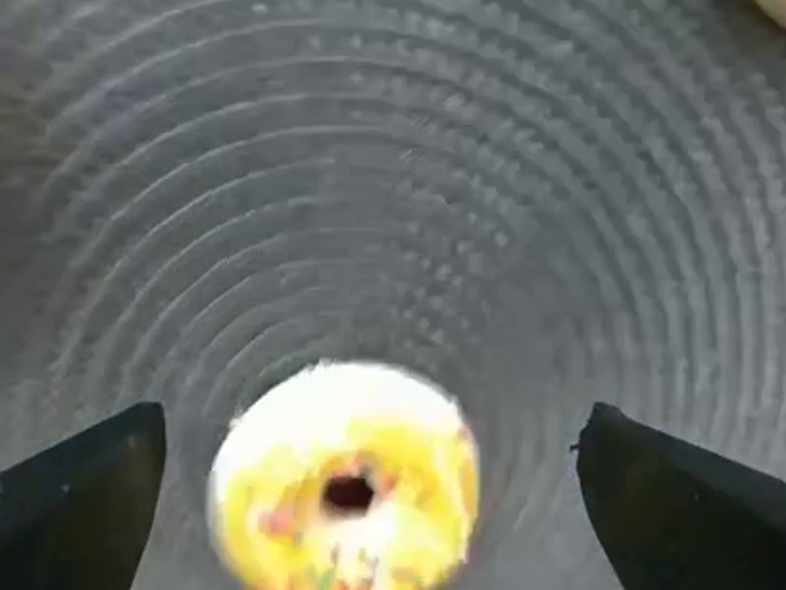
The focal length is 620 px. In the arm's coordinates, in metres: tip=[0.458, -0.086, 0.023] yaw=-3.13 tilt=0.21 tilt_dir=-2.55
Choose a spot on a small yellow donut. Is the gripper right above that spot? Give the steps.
Small yellow donut: at (343, 492)
Where the gripper would land: (381, 438)
Offset right in the picture ~ -0.009 m
Offset up in the picture ~ -0.003 m
Picture right, in the arm's axes = (cos(yaw), sin(yaw)) = (cos(-3.13), sin(-3.13)) = (-1.000, -0.012)
Picture up, in the arm's axes = (-sin(yaw), cos(yaw)) = (0.012, -1.000)
Move = offset right * picture right + offset up * picture up = -0.009 * (-1.000, -0.012) + (-0.003) * (0.012, -1.000) = (0.009, 0.003) m
Target = tip + move = (0.458, -0.086) + (0.009, 0.003) = (0.467, -0.083) m
Distance to move = sqrt(0.009**2 + 0.003**2) = 0.009 m
Lined up (within 0.02 m)? 0.009 < 0.02, so yes
